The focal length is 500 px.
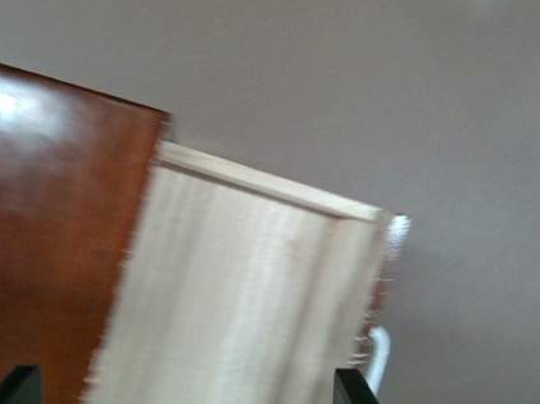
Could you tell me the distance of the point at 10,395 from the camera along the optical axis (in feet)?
0.400

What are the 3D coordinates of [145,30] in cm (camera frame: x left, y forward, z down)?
(12.3, 48.2, -17.0)

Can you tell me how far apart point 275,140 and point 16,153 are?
11.05 inches

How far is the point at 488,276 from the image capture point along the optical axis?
0.536 metres

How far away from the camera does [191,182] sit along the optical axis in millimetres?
369

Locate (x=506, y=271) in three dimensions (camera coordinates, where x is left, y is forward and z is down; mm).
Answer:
(-243, 539, 72)

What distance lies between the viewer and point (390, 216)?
0.339 metres

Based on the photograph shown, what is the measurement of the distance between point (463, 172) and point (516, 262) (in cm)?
10.9

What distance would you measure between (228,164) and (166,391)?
177mm

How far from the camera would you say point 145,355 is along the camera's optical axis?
0.364 m

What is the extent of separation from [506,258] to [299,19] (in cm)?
32.4

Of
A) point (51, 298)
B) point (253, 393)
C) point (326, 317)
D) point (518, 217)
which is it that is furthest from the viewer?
point (518, 217)

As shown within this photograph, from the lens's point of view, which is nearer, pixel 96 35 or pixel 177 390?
pixel 177 390

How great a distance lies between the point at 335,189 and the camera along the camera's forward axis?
1.672 ft

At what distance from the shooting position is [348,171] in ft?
1.683

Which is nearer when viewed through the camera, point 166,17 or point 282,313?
point 282,313

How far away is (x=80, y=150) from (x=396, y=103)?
0.351 meters

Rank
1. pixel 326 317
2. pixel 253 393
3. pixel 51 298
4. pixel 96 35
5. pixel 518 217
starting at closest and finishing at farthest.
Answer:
pixel 51 298 → pixel 326 317 → pixel 253 393 → pixel 96 35 → pixel 518 217

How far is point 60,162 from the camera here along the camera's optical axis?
0.881 feet

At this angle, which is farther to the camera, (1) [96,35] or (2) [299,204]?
(1) [96,35]

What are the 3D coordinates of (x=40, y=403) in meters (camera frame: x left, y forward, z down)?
(0.070, 0.144, 0.062)

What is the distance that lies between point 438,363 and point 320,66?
0.327 meters

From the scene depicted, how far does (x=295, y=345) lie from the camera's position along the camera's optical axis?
383mm
